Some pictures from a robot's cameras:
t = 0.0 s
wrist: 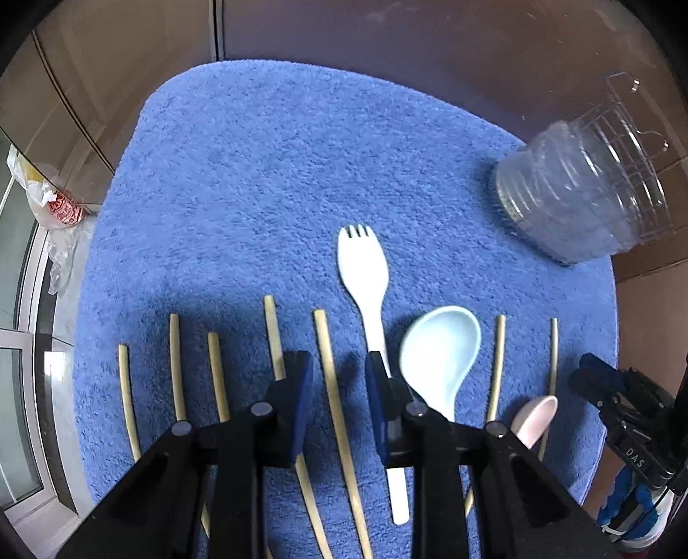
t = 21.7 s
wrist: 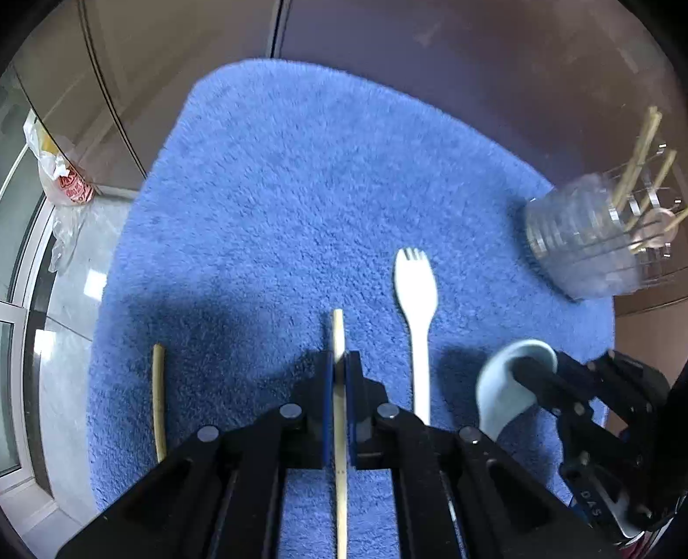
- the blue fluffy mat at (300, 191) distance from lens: 0.150m
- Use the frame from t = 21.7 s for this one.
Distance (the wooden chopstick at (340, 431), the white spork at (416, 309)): 0.080m
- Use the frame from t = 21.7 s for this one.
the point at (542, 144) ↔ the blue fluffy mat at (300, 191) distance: 0.270m
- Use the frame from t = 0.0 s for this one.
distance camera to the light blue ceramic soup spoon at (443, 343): 0.134m
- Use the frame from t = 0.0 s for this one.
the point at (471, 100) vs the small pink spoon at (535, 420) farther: The point at (471, 100)
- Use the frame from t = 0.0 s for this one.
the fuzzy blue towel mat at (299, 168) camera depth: 0.155m
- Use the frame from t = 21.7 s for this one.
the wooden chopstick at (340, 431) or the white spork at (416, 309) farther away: The white spork
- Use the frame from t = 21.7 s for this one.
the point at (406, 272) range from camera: 0.154m
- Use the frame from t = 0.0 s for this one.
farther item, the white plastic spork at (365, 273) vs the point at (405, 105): The point at (405, 105)
